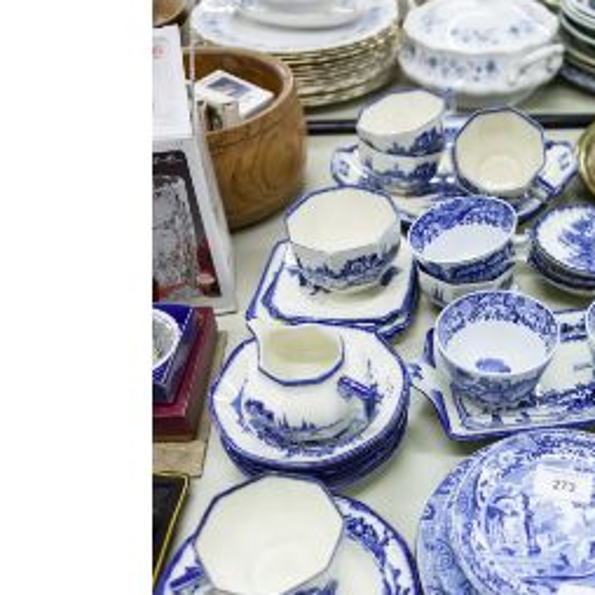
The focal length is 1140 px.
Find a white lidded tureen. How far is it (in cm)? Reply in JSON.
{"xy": [481, 48], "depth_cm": 137.0}
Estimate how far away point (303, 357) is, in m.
0.985
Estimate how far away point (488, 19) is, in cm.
141.0
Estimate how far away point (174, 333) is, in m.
1.011
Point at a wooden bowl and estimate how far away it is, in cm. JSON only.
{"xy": [256, 139], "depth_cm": 113.9}
